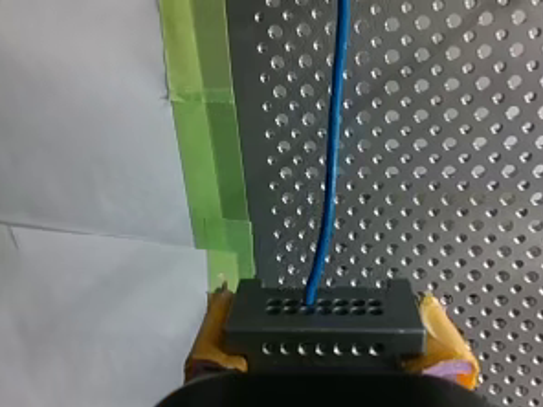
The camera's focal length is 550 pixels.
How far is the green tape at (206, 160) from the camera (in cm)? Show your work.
Physical size ≈ 4.9 cm
Edges: (179, 145), (239, 138)
Apparent size = √((239 - 179)² + (145 - 138)²) = 60 px
Depth = focal length · physical size / apparent size = 550 · 4.9 / 60 = 44.9 cm
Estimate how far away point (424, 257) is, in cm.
41.8
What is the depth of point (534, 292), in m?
0.411
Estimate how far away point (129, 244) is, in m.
0.471
